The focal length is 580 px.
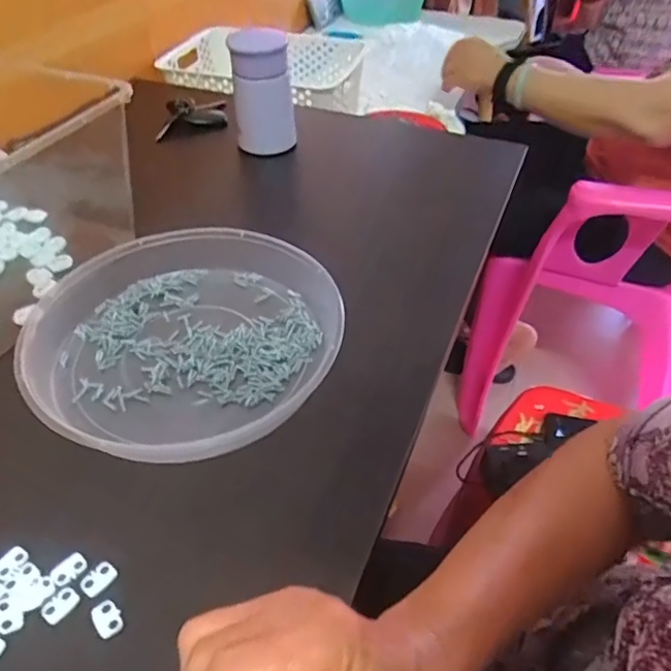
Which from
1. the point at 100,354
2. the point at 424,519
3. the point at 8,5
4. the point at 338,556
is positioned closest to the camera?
the point at 100,354

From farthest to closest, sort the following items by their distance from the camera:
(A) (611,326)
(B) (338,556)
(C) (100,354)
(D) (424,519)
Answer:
1. (A) (611,326)
2. (D) (424,519)
3. (B) (338,556)
4. (C) (100,354)

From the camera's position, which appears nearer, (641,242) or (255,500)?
(255,500)

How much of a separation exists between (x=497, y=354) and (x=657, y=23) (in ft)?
3.496

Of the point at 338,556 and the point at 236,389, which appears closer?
the point at 236,389

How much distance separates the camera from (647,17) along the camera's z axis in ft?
5.152

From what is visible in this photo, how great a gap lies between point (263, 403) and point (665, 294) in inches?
37.92

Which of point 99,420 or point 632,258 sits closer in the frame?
point 99,420

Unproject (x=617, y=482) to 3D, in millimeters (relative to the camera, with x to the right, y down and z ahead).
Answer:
(159, 83, 324)

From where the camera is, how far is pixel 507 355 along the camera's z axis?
4.412ft

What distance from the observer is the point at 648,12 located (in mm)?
1577

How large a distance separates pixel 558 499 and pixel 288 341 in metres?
0.230

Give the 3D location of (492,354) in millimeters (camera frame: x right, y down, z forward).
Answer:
(339, 41, 1241)

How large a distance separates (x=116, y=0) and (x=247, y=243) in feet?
1.599

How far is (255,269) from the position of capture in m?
0.523

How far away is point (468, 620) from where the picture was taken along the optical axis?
272mm

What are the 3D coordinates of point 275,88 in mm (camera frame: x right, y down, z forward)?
(-71, -292, 680)

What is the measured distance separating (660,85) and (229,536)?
823 mm

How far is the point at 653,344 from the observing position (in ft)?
3.913

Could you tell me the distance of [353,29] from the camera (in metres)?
1.424

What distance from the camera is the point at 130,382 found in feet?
1.430

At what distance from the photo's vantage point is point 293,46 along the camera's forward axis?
1008mm

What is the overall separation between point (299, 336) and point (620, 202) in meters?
0.652
